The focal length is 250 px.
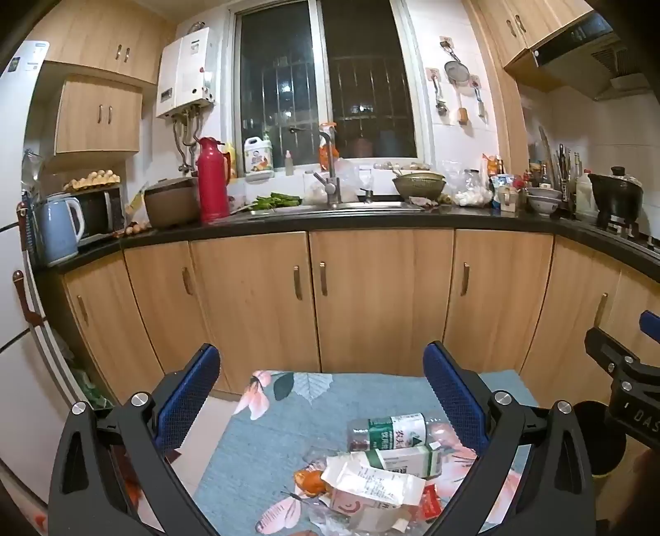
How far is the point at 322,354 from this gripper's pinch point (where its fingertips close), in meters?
0.75

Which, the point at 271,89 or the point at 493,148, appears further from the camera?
the point at 271,89

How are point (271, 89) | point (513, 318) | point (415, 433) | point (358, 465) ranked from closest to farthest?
1. point (358, 465)
2. point (415, 433)
3. point (513, 318)
4. point (271, 89)

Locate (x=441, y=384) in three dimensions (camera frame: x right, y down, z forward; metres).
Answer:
(0.047, 0.043, 0.087)

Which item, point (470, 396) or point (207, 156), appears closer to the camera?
point (470, 396)

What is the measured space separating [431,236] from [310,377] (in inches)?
19.28

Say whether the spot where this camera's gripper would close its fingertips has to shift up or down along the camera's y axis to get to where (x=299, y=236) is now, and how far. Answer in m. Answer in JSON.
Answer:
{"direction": "up", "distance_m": 0.147}

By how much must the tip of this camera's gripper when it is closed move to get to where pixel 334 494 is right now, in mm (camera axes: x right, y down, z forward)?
(14, 234, 96)

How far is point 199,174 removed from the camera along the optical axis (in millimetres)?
908

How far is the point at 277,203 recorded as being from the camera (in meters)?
1.18

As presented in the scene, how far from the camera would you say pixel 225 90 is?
3.603 feet

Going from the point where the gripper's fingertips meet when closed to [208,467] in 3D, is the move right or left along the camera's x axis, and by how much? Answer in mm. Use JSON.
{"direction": "left", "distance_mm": 196}

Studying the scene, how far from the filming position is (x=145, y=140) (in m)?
1.19

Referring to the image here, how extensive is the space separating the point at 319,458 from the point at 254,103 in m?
1.60

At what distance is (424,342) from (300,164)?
104.8 centimetres

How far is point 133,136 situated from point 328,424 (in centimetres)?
164.6

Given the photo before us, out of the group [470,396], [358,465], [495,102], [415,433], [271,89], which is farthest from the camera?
[271,89]

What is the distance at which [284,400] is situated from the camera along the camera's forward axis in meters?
0.48

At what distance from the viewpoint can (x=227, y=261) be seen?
2.526ft

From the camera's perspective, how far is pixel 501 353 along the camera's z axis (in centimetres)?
74.3

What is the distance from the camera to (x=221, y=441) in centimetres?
36.8

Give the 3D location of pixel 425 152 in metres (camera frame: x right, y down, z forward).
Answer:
(0.526, -0.638, 1.114)

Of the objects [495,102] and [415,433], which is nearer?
[415,433]

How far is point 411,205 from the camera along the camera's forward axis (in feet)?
2.80

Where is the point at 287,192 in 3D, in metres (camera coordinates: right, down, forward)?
(-0.180, -0.425, 1.217)

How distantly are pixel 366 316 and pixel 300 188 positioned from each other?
0.75 meters

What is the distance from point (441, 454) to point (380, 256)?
1.739ft
